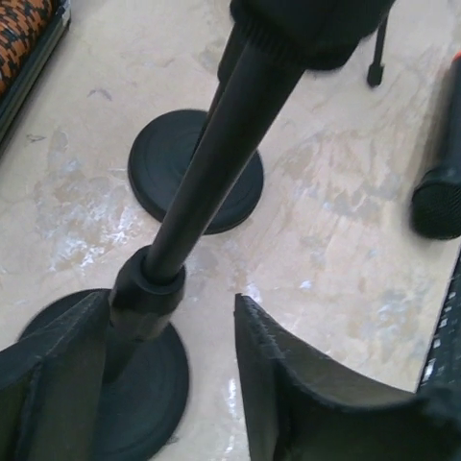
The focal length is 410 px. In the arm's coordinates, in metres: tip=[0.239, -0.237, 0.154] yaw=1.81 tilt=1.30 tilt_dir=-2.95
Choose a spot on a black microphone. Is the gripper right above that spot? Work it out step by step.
Black microphone: at (442, 215)
Going straight down, the gripper lands at: (170, 301)
Error right in the image ≈ 0.235 m
Error up in the image ≈ 0.118 m
Image right, in the arm's axes = (cos(yaw), sin(yaw)) = (cos(1.81), sin(1.81)) = (-0.237, 0.972)
Image up, in the arm's axes = (-sin(yaw), cos(yaw)) = (-0.972, -0.237)
Move = error right * image right + error up * image up = 0.235 * (-0.237, 0.972) + 0.118 * (-0.972, -0.237) = (-0.170, 0.200) m
Goal = tip + move = (0.239, -0.237) + (-0.170, 0.200) = (0.069, -0.037) m
Length of the move = sqrt((-0.170)^2 + 0.200^2) = 0.262 m
Lined up (within 0.02 m)? 0.262 >= 0.02, so no
